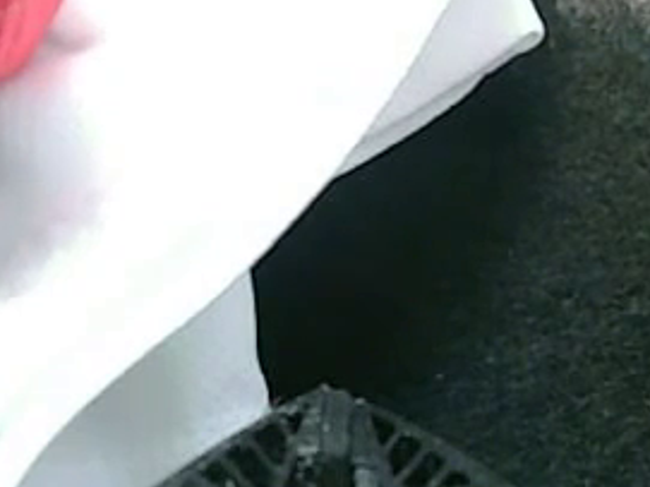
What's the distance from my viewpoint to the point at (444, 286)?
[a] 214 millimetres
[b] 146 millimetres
b
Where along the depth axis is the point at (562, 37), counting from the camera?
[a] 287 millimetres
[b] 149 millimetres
b
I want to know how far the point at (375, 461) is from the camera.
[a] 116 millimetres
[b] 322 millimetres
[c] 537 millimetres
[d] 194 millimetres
a
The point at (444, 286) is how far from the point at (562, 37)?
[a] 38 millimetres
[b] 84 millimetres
a
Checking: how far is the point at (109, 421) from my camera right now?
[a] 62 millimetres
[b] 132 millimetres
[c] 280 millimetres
b
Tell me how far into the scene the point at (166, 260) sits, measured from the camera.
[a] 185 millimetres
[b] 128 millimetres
b
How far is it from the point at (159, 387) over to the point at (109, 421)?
7 millimetres
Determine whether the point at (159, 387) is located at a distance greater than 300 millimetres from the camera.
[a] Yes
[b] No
b
